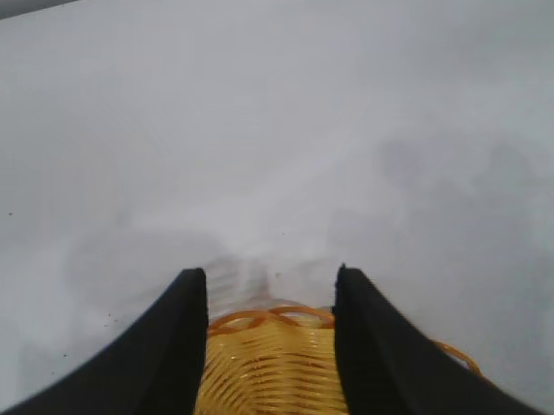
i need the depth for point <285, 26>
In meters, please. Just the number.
0.312
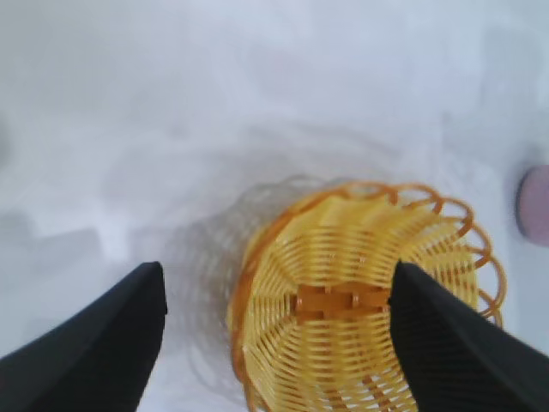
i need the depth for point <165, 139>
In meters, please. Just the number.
0.208
